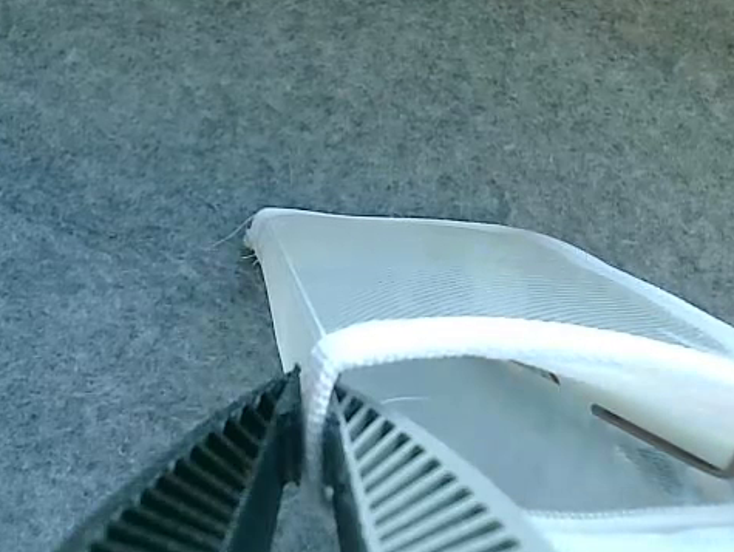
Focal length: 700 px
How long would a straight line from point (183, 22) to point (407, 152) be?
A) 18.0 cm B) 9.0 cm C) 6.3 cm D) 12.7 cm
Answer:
D
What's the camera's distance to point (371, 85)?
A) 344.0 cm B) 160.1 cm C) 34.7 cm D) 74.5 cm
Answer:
C
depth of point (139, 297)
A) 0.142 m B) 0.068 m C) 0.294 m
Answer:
C
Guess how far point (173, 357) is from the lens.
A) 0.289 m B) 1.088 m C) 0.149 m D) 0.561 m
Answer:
A
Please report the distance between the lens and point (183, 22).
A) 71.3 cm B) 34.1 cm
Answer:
B
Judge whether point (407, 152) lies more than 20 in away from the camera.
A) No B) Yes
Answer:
A
